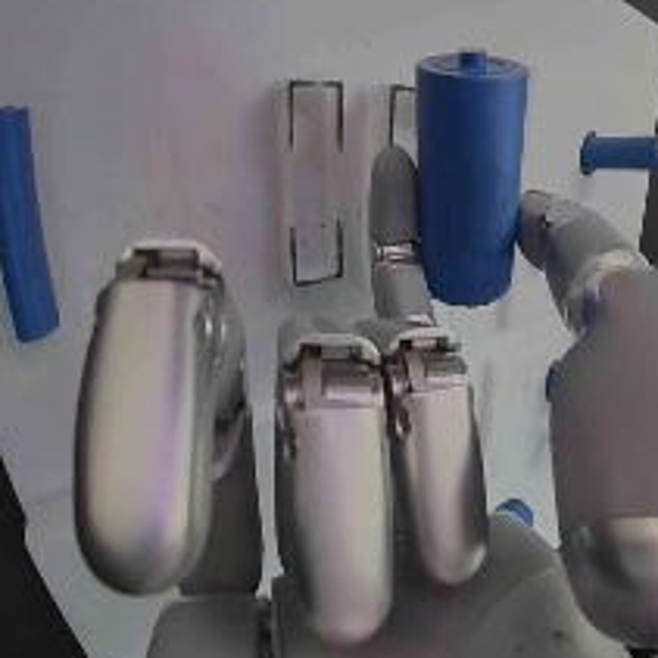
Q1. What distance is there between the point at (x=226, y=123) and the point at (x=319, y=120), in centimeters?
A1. 3.1

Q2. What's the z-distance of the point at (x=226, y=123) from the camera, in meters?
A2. 0.133

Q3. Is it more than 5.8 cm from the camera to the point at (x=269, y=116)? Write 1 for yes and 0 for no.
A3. 1

